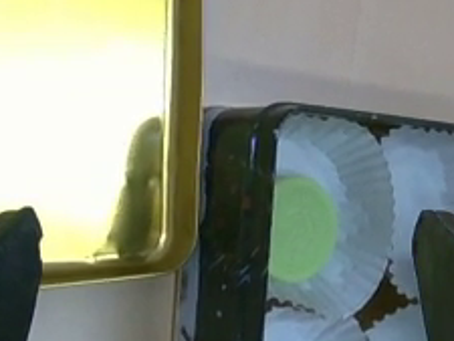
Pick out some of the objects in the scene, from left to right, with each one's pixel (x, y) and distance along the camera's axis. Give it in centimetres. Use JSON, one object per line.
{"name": "green round cookie", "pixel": [305, 218], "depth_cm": 32.7}
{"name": "white paper cup liner", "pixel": [342, 156], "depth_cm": 33.4}

